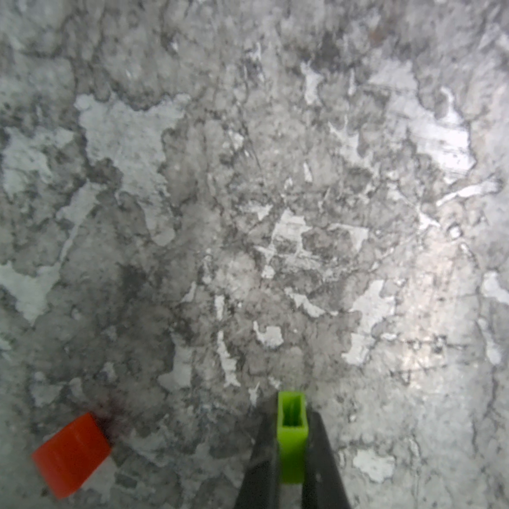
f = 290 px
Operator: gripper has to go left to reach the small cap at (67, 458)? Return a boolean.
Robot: True
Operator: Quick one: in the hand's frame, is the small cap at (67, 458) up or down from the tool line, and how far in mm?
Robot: down 1
